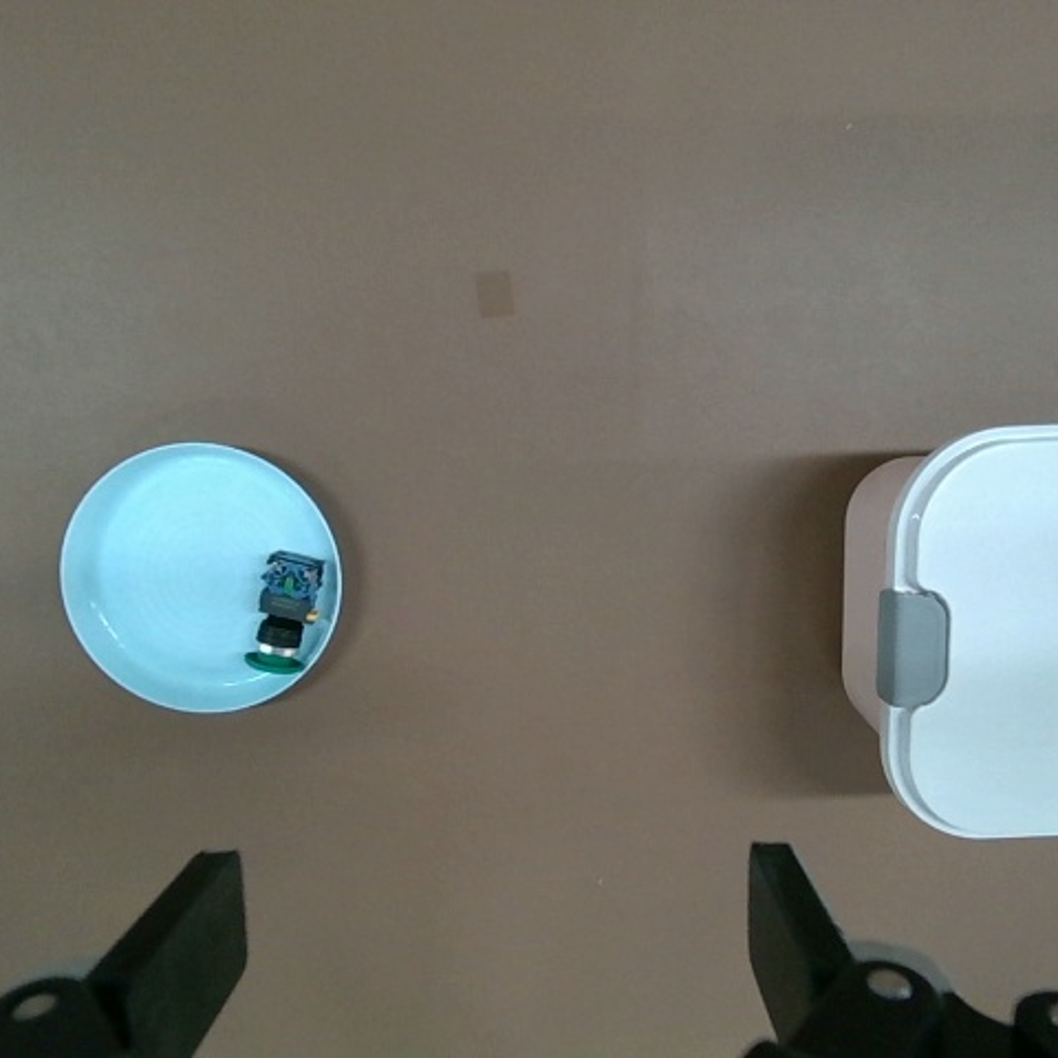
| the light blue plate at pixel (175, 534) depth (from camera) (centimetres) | 57.8 |
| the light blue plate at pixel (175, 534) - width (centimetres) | 18.4 |
